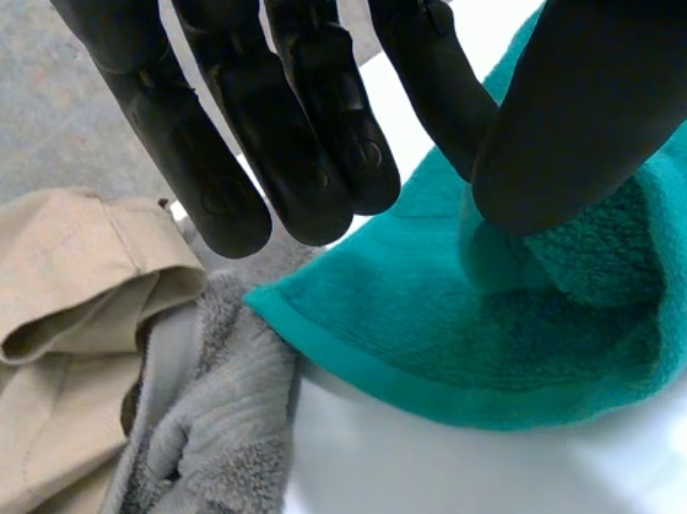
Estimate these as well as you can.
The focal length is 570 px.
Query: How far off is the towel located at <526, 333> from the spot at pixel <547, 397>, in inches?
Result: Around 1.0 inches.
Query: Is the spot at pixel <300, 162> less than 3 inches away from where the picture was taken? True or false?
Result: False.
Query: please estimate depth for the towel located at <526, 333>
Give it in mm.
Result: Around 188 millimetres.
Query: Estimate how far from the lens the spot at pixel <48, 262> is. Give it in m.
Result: Around 0.217 metres.
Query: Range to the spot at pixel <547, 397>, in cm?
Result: Around 16.8 centimetres.
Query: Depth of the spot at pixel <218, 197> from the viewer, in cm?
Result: Around 11.9 centimetres.
